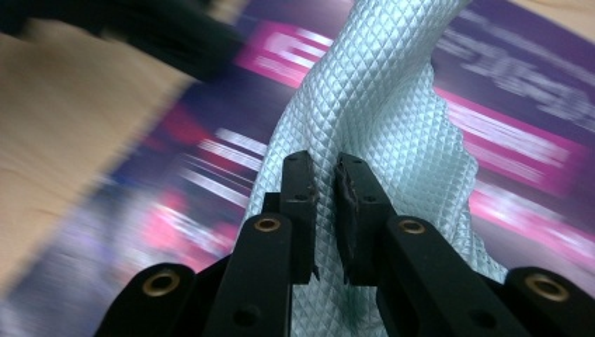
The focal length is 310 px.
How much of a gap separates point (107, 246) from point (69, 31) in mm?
112

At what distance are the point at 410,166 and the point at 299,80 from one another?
0.064m

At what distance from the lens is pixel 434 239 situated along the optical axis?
62mm

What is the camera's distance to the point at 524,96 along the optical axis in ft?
0.420

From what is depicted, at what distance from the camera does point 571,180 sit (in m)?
0.118

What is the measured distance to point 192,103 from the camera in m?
0.135

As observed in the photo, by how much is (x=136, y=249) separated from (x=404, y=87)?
11.7cm

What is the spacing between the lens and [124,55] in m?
0.146

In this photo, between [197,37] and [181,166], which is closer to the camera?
[197,37]

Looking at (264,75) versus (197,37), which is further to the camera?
(264,75)

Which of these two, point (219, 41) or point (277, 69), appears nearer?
point (219, 41)

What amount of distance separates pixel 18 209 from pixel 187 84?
0.088 meters

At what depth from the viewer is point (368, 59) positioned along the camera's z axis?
8.3 centimetres

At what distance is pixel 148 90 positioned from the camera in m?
0.140

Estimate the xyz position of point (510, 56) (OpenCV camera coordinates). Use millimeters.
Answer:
(94, -49, 133)

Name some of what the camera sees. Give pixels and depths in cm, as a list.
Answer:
- pale quilted cloth (379, 106): 9.3 cm

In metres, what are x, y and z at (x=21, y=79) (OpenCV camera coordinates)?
(-0.133, -0.043, 0.146)

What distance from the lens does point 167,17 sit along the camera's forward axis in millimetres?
96
